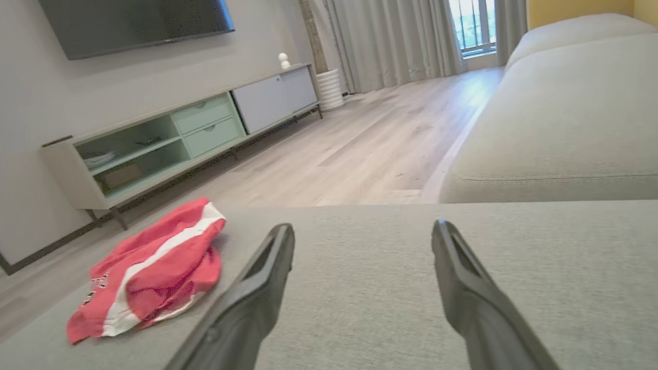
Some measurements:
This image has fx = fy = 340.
Depth of the garment near (151, 272) from the viewer? Give it in m. No need to be exact. Format: JSON
Answer:
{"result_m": 0.3}
Give me the difference in range between point (288, 14) and point (124, 56), the first being farther. Give it in m. No need to be exact. Format: JSON
Answer:
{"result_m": 1.2}
What depth would a depth sensor at the camera report for point (343, 194)? Give it in m. No need to be exact. Format: JSON
Answer:
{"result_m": 1.4}
Length of the straight line joining the garment near (151, 272) and point (288, 14)? Give it in m. No need to be exact. Format: JSON
Answer:
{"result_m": 3.5}
Looking at this photo, what's the depth of point (219, 97)? Give it in m. No need to be exact. Format: JSON
Answer:
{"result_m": 2.3}
Compute the norm of the vector from point (635, 129) to point (219, 97). Give it in m. No need to be exact. Format: JSON
Answer:
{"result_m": 2.3}
Tell me the distance from the viewpoint to point (635, 129). Give it in m. No need to be exact. Format: JSON
Answer:
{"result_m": 0.4}
